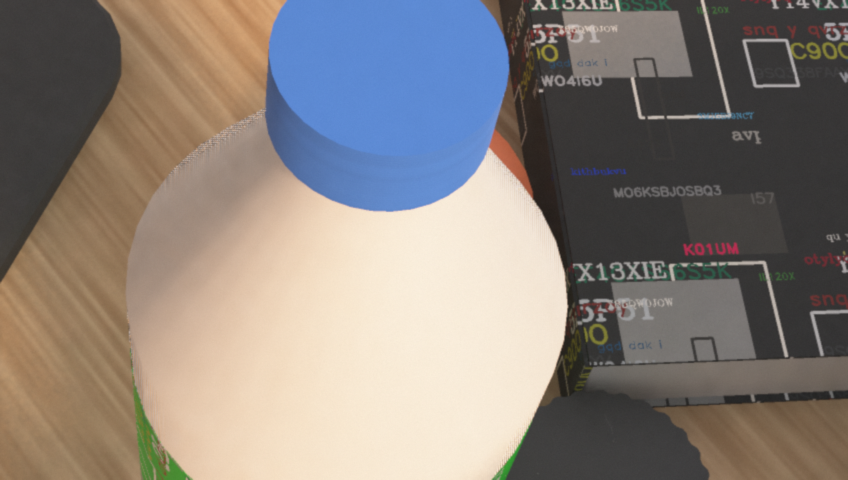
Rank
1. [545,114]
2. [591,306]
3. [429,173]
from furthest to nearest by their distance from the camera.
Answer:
[545,114] > [591,306] > [429,173]

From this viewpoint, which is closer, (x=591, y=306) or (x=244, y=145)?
(x=244, y=145)

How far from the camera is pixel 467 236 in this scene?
215 mm

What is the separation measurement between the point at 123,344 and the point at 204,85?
0.264 feet

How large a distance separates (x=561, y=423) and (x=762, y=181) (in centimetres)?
8.4

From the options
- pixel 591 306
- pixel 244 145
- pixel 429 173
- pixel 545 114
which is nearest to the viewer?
pixel 429 173

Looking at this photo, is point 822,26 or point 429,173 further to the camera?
point 822,26

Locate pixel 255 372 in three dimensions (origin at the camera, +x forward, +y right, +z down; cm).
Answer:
(22.2, -2.4, 1.9)

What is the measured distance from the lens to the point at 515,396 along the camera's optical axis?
0.23 meters

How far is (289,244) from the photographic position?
211mm

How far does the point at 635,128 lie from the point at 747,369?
2.69 inches

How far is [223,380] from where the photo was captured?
225mm

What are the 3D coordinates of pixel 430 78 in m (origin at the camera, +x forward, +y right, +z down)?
(0.194, 0.001, -0.020)

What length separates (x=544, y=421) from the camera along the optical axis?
37.4 cm

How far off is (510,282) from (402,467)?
31 mm

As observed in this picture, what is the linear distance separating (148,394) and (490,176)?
64 mm

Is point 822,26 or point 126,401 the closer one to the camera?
point 126,401

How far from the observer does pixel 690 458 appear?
1.227 feet

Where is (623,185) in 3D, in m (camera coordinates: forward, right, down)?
(0.396, 0.050, -0.014)

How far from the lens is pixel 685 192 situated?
39.7cm

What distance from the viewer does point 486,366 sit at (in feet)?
0.75

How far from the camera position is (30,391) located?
1.239 ft

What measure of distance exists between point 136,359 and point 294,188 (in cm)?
5.0
